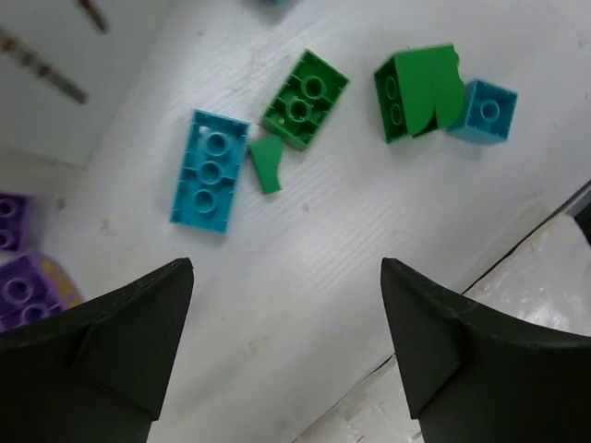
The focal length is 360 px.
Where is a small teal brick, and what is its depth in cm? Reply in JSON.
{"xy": [483, 124], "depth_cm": 22.6}
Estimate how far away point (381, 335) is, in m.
0.243
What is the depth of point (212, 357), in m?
0.225
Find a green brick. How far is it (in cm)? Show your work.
Location: (298, 111)
Endpoints: (281, 137), (329, 64)
Apparent size = sqrt((329 - 281)^2 + (137 - 64)^2) = 87 px
Physical size ≈ 5.0 cm
Depth = focal length * physical size / apparent size = 360 * 5.0 / 87 = 20.7 cm
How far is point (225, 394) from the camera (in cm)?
22.8
